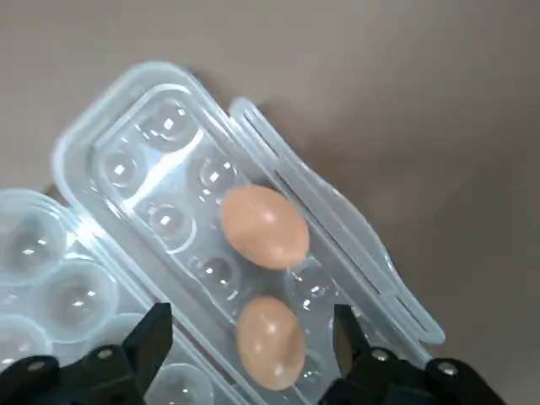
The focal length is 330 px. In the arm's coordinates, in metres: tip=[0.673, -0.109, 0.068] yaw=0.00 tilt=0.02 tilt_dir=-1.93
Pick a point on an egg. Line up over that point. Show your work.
Egg: at (263, 225)
Where the gripper would land: (261, 268)
Gap right in the image ≈ 0.003 m
Gap up in the image ≈ 0.036 m
Image right, in the arm's axes = (cos(yaw), sin(yaw)) = (cos(0.00), sin(0.00)) = (1.000, 0.000)
Image up, in the arm's axes = (-sin(yaw), cos(yaw)) = (0.000, 1.000)
Move = gap right × image right + gap up × image up = 0.003 × (1.000, 0.000) + 0.036 × (0.000, 1.000) = (0.003, 0.036) m
New position = tip + move = (0.673, -0.109) + (0.003, 0.036) = (0.676, -0.073) m
Distance to move = √(0.003² + 0.036²) = 0.036 m
Lined up to begin with (within 0.02 m)? 0.036 ≥ 0.02, so no
